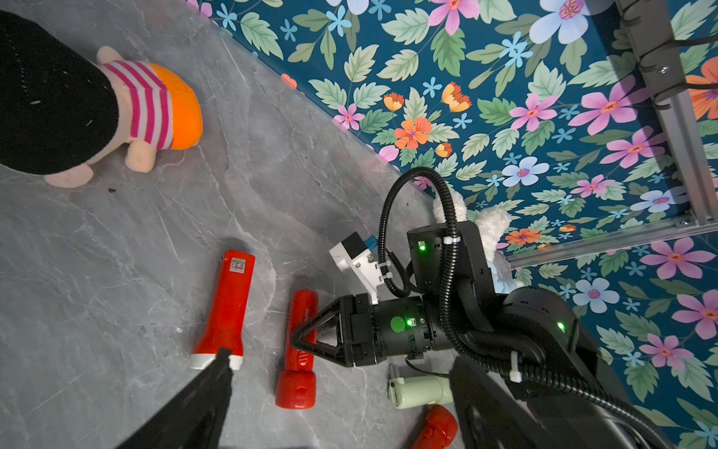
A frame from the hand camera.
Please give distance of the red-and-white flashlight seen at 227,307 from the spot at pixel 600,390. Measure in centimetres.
about 31.6cm

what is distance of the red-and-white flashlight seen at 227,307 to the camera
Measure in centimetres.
about 26.0cm

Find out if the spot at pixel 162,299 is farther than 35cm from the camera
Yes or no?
no

